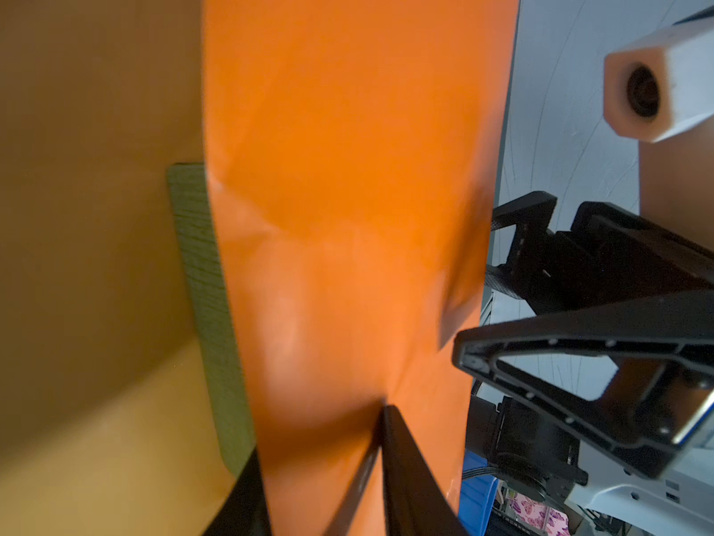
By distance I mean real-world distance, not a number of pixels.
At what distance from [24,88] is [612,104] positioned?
0.647 feet

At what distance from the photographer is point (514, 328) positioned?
122 millimetres

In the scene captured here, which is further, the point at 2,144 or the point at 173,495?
the point at 173,495

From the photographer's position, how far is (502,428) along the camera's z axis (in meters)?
0.382

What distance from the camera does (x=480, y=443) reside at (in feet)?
1.270

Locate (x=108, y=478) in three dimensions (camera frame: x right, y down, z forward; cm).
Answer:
(-8.3, 6.5, 9.4)

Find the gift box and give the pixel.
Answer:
[208,297]

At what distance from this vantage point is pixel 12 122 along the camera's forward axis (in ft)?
0.207

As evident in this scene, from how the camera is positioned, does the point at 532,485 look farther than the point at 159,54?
Yes

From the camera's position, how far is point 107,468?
0.307 ft

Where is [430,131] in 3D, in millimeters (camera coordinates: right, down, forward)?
(16, -29, 69)

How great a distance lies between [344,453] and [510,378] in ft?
0.260

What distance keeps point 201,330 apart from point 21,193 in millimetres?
63

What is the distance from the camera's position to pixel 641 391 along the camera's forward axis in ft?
0.395

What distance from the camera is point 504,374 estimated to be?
4.93 inches

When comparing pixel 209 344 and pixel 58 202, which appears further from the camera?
pixel 209 344

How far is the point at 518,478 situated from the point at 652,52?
38.3 cm

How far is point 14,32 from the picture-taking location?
61 mm
